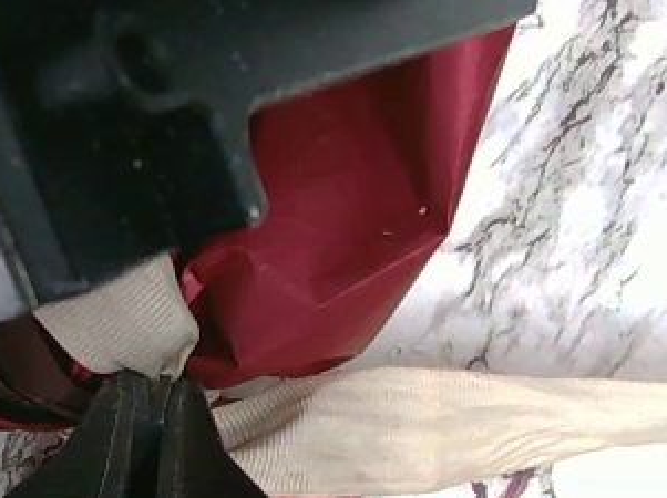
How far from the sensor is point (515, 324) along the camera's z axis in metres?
0.21

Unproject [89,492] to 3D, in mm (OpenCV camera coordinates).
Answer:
(-26, 26, 88)

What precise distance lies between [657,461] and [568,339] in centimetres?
4.2

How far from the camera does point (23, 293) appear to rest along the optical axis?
0.04m

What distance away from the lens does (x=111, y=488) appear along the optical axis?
9.0 cm

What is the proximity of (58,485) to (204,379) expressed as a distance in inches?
2.28

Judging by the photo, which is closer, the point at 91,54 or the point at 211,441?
the point at 91,54

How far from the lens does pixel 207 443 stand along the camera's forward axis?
0.351ft

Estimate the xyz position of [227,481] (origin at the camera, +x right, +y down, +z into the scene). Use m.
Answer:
(-0.012, 0.026, 0.094)

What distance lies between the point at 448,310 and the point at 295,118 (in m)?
0.07

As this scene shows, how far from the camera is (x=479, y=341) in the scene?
20.9cm

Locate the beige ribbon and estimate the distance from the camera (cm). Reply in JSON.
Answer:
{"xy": [477, 415], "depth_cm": 18.5}

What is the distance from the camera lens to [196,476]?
3.72 inches

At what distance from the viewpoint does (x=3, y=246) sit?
0.04 m

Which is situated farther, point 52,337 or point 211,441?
point 52,337

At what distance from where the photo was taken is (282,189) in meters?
0.15

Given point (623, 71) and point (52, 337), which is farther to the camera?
point (623, 71)

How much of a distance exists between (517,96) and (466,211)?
29 millimetres
